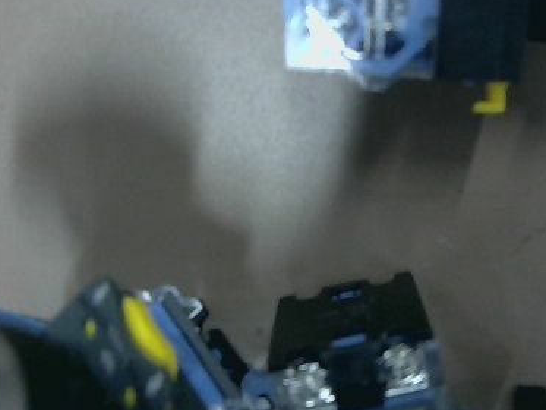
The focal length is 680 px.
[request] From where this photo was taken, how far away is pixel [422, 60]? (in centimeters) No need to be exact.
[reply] Roughly 10 centimeters.
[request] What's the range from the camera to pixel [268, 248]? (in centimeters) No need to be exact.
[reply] Roughly 15 centimeters.
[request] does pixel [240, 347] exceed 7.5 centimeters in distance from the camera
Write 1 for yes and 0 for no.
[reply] 1
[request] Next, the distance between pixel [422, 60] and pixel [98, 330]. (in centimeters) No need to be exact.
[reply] Roughly 7 centimeters.
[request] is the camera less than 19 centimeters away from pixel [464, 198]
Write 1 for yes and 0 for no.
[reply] 1
